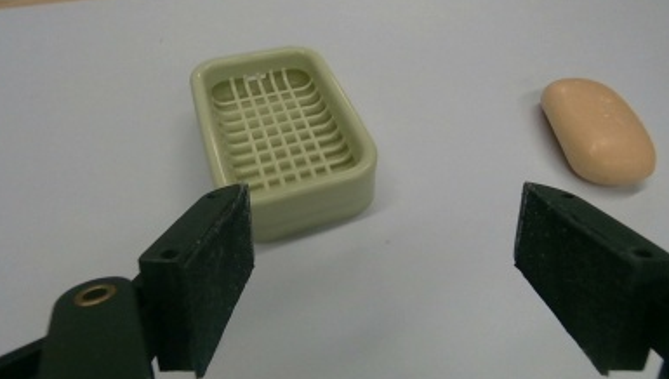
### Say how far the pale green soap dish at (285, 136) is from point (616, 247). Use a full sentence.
The pale green soap dish at (285, 136) and point (616, 247) sit about 18.2cm from each other.

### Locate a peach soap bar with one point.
(596, 131)

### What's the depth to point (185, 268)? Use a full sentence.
Point (185, 268) has a depth from the camera of 6.6cm.

